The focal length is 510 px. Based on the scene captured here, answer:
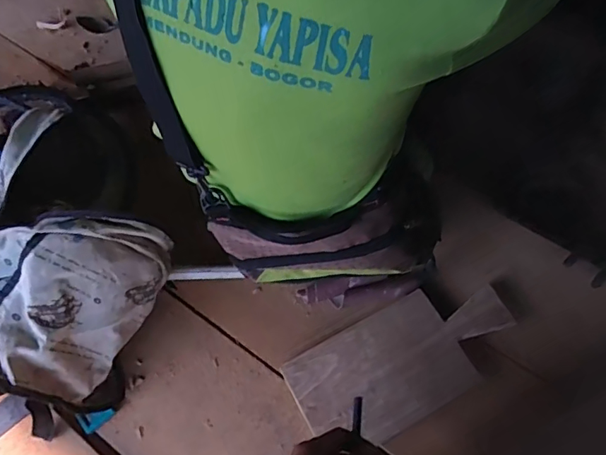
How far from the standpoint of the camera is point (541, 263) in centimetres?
71.2

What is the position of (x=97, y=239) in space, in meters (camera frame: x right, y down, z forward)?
(-0.225, 0.013, 0.556)

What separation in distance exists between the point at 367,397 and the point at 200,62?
0.446m

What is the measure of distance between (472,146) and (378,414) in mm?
575

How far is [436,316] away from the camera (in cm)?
67.0

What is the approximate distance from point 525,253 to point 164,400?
1.755 feet

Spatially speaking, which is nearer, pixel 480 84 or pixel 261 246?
pixel 261 246

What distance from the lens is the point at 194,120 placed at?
456mm

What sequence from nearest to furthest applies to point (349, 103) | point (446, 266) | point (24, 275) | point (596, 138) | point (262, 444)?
point (349, 103) → point (24, 275) → point (262, 444) → point (446, 266) → point (596, 138)

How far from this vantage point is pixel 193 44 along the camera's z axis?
39.1 centimetres

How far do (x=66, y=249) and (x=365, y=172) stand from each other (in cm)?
32.6

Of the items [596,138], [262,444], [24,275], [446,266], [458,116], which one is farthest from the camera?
[458,116]

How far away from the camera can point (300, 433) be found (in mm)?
622

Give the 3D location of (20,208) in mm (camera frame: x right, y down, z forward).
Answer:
(-368, -25, 660)

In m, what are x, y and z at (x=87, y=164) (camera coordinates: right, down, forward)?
(-0.312, -0.091, 0.732)

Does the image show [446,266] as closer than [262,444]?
No

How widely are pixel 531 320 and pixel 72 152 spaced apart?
2.183ft

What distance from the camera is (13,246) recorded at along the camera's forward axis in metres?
0.543

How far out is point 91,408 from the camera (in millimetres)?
638

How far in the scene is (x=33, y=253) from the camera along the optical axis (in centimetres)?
52.7

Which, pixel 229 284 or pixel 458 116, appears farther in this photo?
pixel 458 116

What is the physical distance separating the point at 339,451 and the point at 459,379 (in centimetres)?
23.3

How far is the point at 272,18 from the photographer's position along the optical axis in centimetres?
34.8
